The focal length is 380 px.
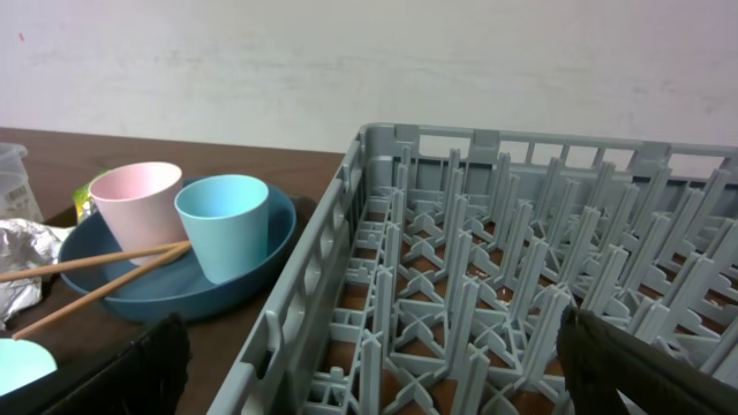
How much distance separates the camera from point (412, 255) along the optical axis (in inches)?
14.74

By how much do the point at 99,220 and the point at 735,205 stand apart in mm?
697

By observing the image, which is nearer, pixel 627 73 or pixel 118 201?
pixel 118 201

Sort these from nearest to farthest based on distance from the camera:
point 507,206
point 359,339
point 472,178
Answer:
point 359,339
point 507,206
point 472,178

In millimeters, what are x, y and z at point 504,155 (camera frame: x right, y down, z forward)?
(157, -58, 424)

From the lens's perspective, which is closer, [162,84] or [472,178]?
[472,178]

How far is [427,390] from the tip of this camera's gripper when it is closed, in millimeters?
189

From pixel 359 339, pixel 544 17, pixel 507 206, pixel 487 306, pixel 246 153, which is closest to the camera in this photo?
pixel 359 339

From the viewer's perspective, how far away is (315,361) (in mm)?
258

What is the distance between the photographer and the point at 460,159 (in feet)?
1.438

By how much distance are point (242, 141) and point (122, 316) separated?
16.35 inches

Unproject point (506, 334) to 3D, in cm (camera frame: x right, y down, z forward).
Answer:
(11.0, 10.0, 28.9)

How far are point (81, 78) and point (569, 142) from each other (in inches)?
30.34

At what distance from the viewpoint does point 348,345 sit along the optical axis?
0.951ft

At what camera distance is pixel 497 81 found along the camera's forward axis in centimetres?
54.2

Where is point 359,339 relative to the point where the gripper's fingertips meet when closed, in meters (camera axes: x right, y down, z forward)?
(-0.005, 0.067, 0.191)

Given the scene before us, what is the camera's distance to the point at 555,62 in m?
0.520

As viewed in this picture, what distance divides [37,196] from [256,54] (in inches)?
14.07

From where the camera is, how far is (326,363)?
0.903 feet

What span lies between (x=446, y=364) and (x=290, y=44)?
1.614ft

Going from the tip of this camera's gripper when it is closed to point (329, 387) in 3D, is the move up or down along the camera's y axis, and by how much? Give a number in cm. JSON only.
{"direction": "down", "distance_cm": 8.6}

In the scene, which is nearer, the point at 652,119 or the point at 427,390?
the point at 427,390

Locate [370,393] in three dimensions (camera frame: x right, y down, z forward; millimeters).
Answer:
(3, 101, 201)

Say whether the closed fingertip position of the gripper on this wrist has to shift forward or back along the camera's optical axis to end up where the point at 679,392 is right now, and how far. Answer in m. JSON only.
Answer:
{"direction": "back", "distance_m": 0.034}

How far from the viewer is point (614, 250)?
258 mm

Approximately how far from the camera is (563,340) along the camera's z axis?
94 millimetres

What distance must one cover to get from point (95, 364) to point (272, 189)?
0.351 m
